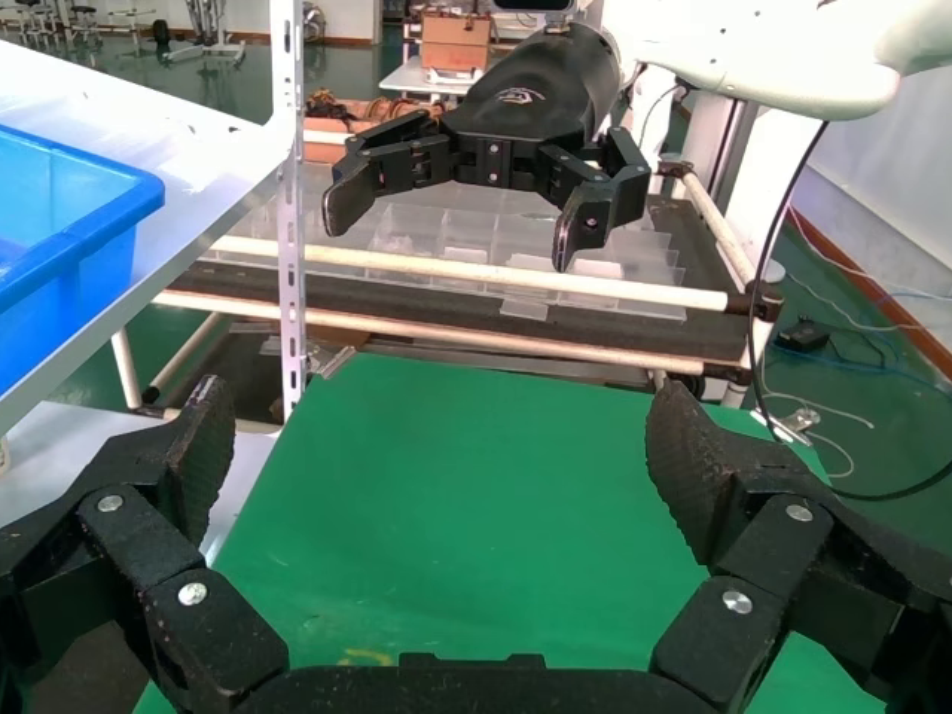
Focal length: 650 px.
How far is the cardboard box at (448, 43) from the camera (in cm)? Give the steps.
Real size ≈ 30.6 cm
Opposite edges: (421, 42), (488, 45)
Size in the image = √((488 - 421)² + (45 - 42)²) = 67 px
Distance from the camera = focal length × real size / size in the image = 650 × 30.6 / 67 = 296.9 cm
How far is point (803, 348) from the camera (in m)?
2.387
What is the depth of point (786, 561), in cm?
9.6
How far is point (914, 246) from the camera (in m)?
2.498
